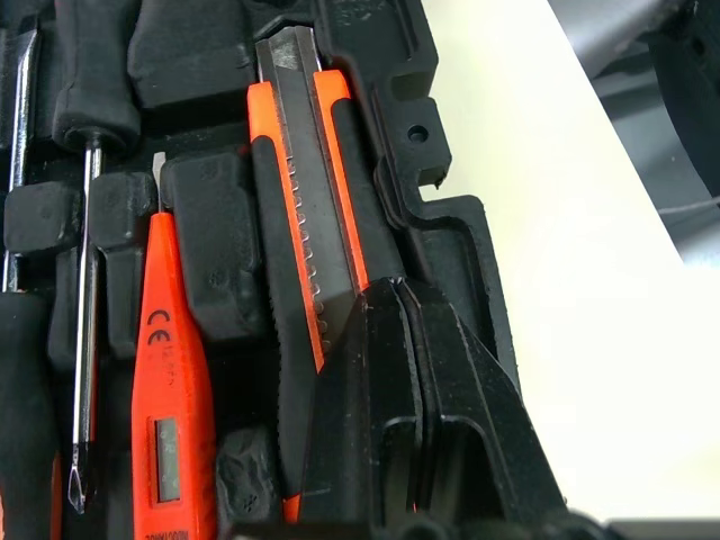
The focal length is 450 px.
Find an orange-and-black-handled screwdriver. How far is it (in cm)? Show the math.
Position in the image: (173, 424)
Edge pixels: (135, 374), (207, 372)
Apparent size = sqrt((207 - 135)^2 + (374 - 372)^2) = 72 px
Physical size: about 1.5 cm
Depth = focal length * physical size / apparent size = 450 * 1.5 / 72 = 9.4 cm
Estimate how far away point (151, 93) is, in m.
0.125
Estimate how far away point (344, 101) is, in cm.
11.8
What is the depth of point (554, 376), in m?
0.115
